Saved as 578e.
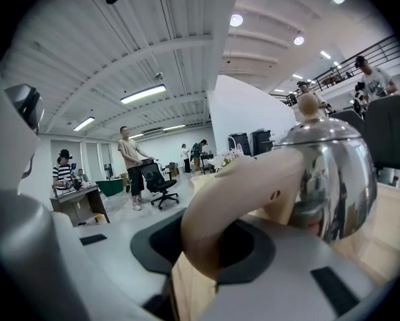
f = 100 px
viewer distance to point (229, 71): 4.9 meters
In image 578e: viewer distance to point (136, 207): 1.9 meters
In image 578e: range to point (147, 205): 2.1 meters
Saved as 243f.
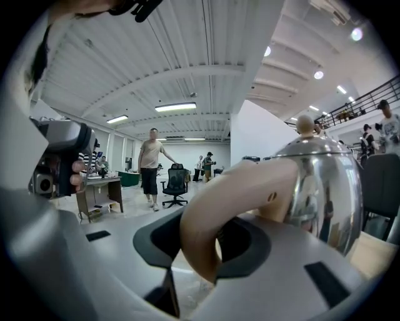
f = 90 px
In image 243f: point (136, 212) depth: 1.6 meters
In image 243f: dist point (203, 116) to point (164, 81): 1.7 meters
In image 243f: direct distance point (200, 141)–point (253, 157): 3.0 meters
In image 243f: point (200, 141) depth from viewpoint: 5.0 meters
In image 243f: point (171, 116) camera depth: 3.3 meters
